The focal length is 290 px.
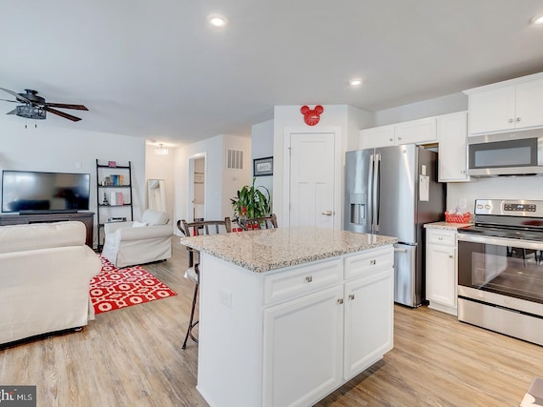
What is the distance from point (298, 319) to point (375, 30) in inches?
84.9

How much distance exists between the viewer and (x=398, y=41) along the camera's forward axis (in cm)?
234

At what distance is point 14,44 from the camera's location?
99.3 inches

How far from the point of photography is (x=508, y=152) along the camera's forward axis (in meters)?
2.76

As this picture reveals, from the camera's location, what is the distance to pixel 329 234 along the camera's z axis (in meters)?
2.34

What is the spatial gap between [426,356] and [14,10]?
3940 millimetres

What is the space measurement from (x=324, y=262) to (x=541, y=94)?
267cm

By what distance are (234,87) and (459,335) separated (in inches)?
135

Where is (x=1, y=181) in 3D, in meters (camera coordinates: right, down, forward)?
(-4.99, -0.41, 5.42)

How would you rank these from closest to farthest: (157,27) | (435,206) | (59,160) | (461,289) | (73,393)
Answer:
1. (73,393)
2. (157,27)
3. (461,289)
4. (435,206)
5. (59,160)

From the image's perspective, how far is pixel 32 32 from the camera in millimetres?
2337

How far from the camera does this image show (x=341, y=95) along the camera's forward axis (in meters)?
3.63

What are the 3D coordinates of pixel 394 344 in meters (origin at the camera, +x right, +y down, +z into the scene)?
(1.04, 1.19, 2.41)

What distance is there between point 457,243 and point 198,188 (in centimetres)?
629

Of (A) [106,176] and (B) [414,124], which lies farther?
(A) [106,176]

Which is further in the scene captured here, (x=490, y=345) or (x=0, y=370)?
(x=490, y=345)

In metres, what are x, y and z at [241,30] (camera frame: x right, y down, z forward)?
(-0.23, -1.34, 2.23)

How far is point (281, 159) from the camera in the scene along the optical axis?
410cm

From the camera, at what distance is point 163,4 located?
1938 mm

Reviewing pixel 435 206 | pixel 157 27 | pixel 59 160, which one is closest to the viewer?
pixel 157 27

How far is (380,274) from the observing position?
1.99 metres

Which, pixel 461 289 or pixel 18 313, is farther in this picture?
pixel 461 289

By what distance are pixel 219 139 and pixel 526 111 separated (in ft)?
16.5
